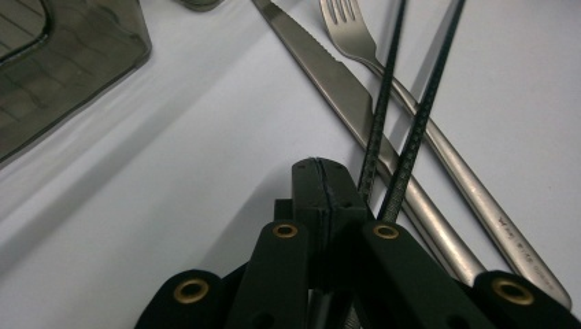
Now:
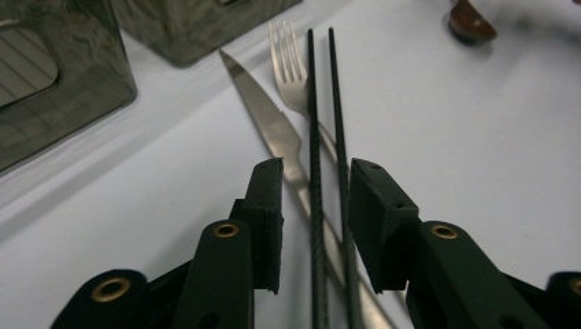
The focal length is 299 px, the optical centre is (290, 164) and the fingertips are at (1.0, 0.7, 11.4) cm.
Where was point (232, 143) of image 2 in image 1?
[286, 105]
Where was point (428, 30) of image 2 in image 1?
out of view
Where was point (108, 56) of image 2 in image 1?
[108, 1]
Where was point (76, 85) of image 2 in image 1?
[68, 42]
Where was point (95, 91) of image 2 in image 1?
[95, 49]
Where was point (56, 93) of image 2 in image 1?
[44, 54]
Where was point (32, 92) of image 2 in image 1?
[7, 53]
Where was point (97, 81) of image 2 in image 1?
[96, 35]
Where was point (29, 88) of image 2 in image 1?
[2, 47]
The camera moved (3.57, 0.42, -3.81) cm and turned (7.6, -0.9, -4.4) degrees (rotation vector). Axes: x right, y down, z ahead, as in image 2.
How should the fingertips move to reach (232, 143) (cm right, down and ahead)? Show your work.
Same point in image 1: (286, 105)
Lens distortion: small
Corrected for the turn = (286, 105) rotated by (-7.6, 0.9, 4.4) degrees = (294, 145)
Parallax in x = 294 - 232 = 62 px
Pixels from centre = 294 - 290 = 4 px
Depth = (focal length × move right - pixels from centre × move ahead) / parallax = (299 × 3.57 - 4 × (-3.81)) / 62 = (1067.43 - (-15.24)) / 62 = 1082.67 / 62 = 17.5 cm
Right of the camera = (x - centre x) × depth / focal length = (232 - 290) × 17.5 / 299 = -3.4 cm
Down from the camera = (y - centre y) × depth / focal length = (143 - 164) × 17.5 / 299 = -1.2 cm
From the fingertips = (right, down, depth) - fingertips = (-3.4, -1.2, 17.5) - (1.0, 0.7, 11.4) = (-4.4, -1.9, 6.1) cm
Between the fingers? no
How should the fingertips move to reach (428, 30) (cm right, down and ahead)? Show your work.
Same point in image 1: out of view, so can't triangulate
Depth ≈ 28.2 cm
Right of the camera ≈ 13.1 cm
Down from the camera ≈ -12.8 cm
From the fingertips = (right, down, depth) - fingertips = (13.1, -12.8, 28.2) - (1.0, 0.7, 11.4) = (12.1, -13.5, 16.8) cm
Between the fingers? no
